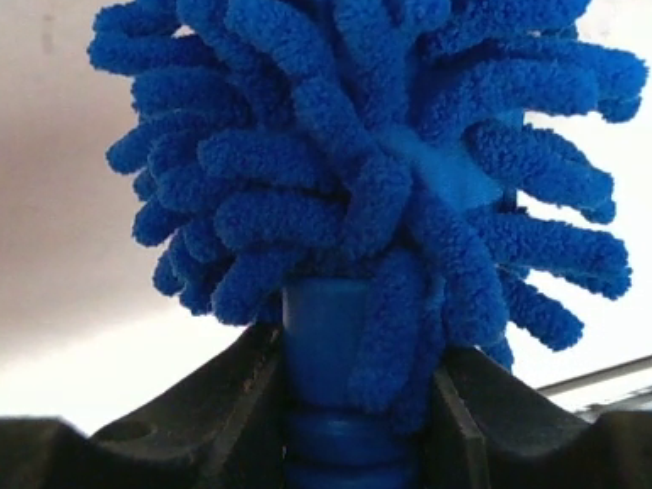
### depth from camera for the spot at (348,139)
Roughly 0.100 meters.

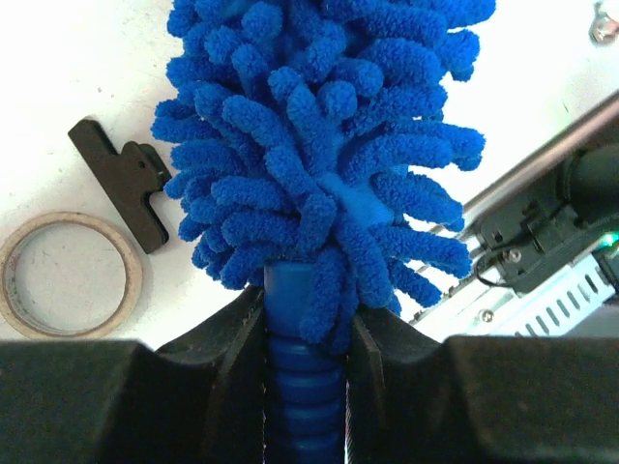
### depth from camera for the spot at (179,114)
Roughly 0.112 meters.

